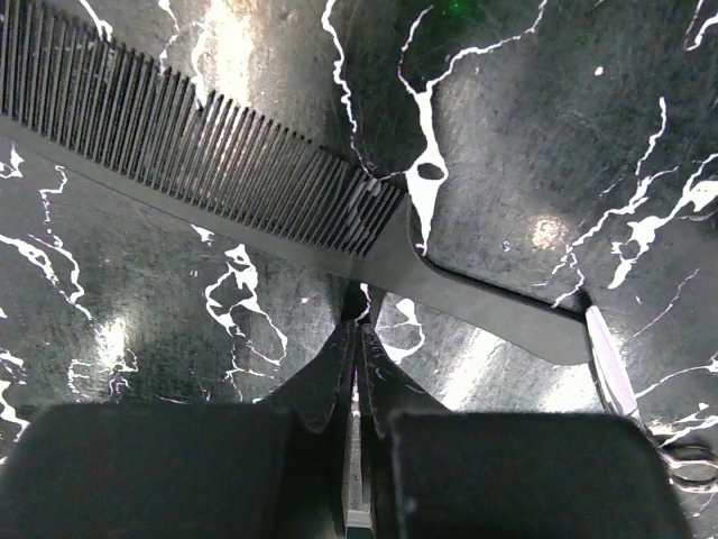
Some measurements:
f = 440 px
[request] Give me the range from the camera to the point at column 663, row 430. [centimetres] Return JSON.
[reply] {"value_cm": 19}
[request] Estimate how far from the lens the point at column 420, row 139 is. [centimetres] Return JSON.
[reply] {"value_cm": 11}
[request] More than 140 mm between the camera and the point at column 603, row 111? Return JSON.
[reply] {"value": false}
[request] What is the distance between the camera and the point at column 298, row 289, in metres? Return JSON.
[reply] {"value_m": 0.14}
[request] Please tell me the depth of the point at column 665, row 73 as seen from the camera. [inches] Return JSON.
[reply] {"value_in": 4}
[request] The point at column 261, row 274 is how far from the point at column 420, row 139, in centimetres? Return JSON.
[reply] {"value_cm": 6}
